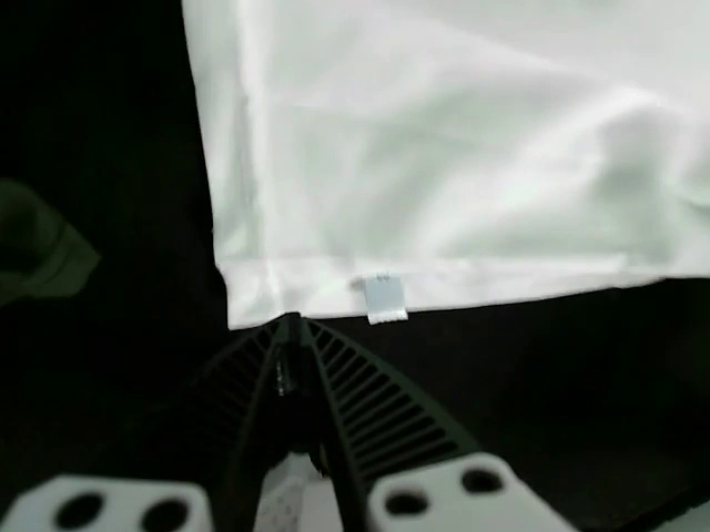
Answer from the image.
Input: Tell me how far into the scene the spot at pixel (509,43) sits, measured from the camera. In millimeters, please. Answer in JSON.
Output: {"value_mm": 171}
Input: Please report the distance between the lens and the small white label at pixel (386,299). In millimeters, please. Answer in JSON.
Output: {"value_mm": 181}
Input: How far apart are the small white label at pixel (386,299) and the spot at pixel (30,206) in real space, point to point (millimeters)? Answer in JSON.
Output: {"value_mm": 126}
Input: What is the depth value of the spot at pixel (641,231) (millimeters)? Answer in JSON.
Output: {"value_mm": 271}
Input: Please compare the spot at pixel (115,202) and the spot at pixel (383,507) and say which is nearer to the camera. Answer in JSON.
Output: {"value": "spot at pixel (383,507)"}
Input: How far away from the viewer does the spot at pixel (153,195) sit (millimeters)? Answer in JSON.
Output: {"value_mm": 172}
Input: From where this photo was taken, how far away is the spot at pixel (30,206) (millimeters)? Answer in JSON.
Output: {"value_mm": 171}
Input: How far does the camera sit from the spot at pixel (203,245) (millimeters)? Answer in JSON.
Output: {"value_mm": 177}
